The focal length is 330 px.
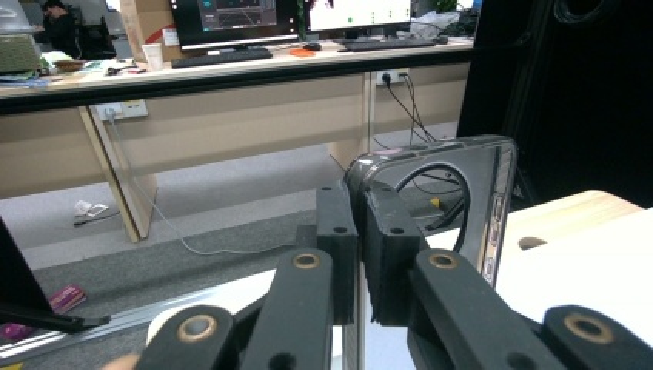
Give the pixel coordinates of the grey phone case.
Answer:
(468, 202)

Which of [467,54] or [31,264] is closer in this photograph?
[467,54]

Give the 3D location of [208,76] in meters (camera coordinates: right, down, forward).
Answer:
(-0.338, -0.316, 0.968)

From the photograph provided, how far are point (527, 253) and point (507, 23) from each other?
1112 millimetres

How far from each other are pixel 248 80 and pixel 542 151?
1.19 m

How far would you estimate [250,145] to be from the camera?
1.59 meters

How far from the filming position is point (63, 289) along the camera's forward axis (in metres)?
1.28

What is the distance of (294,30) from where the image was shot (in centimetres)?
172.9

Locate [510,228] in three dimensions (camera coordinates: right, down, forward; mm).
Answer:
(305, 73, 544)

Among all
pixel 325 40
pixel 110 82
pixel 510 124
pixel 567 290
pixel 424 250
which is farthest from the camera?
pixel 325 40

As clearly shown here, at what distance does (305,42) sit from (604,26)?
125.3 cm

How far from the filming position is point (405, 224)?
0.08 m

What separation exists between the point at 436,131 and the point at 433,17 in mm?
635

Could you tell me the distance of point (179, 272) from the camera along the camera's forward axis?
1.41m

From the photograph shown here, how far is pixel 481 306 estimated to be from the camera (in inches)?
2.26

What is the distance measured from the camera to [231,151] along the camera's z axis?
1.58 meters

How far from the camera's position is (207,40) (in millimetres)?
1614

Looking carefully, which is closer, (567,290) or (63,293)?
(567,290)
